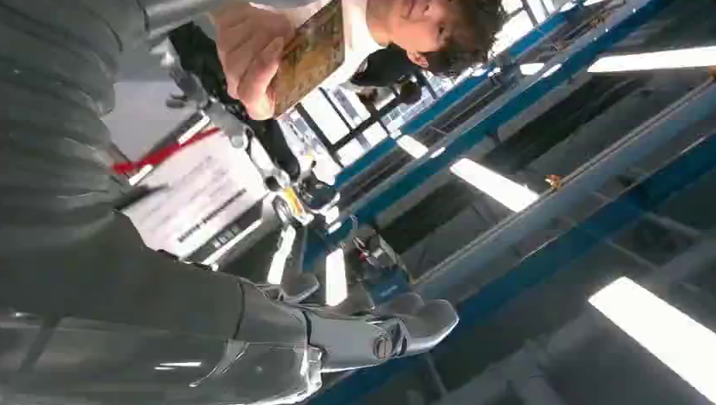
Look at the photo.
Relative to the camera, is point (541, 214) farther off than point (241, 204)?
nope
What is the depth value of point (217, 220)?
6.80m
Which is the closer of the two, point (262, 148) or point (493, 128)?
point (262, 148)
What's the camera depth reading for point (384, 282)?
2.39m
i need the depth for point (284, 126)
2.02m
